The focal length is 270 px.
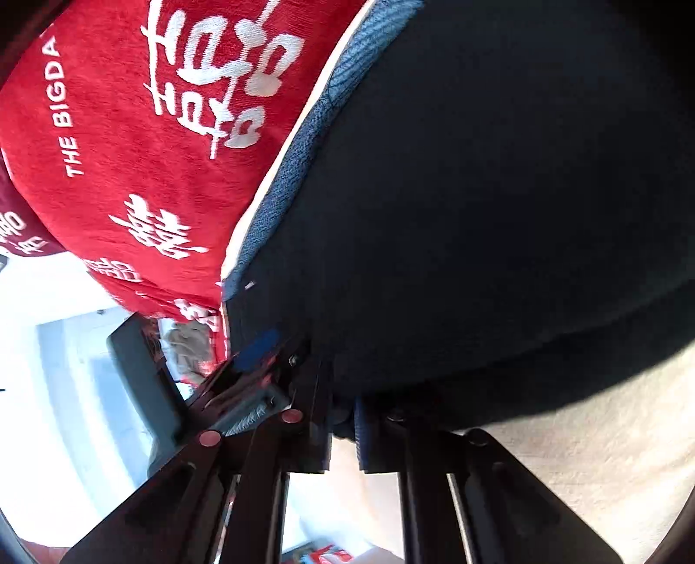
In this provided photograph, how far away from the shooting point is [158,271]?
0.59 m

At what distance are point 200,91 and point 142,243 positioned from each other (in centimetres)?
40.5

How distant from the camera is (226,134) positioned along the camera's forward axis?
0.711 feet

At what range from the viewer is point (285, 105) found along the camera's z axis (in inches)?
7.85

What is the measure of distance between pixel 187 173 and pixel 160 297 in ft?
2.57

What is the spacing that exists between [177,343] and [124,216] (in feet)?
3.67

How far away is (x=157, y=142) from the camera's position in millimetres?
219

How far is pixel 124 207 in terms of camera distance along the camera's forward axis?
32.1cm

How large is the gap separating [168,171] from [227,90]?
0.529 ft

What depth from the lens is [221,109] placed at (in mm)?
184

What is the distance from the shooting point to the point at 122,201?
30.7 cm

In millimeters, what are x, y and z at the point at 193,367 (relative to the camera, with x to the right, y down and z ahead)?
(-819, 404, 1278)

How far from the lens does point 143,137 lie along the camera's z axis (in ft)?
0.69

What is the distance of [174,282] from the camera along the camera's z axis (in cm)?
66.7

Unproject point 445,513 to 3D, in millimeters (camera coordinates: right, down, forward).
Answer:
(25, 52, 44)

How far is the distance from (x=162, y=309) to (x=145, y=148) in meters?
0.97

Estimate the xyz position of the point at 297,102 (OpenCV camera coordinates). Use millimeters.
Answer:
(-41, -181, 201)
